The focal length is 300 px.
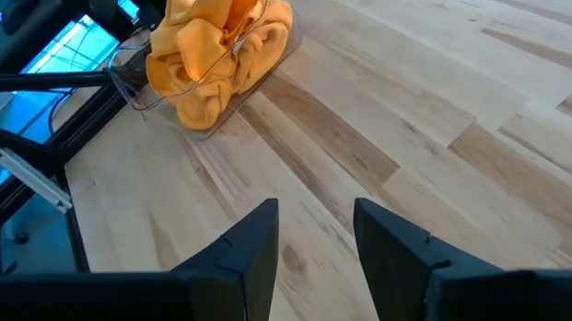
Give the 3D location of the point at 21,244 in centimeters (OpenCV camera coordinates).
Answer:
(-168.6, 53.5, 192.9)

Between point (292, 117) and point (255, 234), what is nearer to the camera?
point (255, 234)

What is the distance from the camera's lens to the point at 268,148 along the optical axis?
0.394 m

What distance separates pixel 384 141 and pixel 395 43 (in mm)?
138

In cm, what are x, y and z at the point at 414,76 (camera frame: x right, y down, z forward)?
(15.1, -9.9, 34.7)

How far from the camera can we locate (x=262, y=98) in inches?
17.03

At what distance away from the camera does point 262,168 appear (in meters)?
0.385

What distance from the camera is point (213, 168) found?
0.419 meters

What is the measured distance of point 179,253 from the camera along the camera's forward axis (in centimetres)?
38.7

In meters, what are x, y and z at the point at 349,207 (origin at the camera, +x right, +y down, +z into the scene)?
(0.068, 0.050, 0.319)

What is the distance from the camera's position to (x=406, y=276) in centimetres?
6.7

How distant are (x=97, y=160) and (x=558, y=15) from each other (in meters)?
0.685

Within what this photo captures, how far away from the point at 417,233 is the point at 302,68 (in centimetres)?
37.9

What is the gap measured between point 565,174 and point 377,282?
273mm

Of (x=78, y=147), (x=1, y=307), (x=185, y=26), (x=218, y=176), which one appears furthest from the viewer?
(x=78, y=147)

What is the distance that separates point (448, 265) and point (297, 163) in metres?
0.308

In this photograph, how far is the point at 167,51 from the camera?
39.3cm

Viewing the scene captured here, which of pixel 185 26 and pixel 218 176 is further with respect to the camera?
pixel 218 176

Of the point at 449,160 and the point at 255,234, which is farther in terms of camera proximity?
the point at 449,160

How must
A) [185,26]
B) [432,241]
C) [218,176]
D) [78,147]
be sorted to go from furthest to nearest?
[78,147] → [218,176] → [185,26] → [432,241]

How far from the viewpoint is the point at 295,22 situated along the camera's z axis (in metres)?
0.469

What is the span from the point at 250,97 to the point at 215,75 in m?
0.066

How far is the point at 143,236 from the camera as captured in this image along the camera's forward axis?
16.67 inches
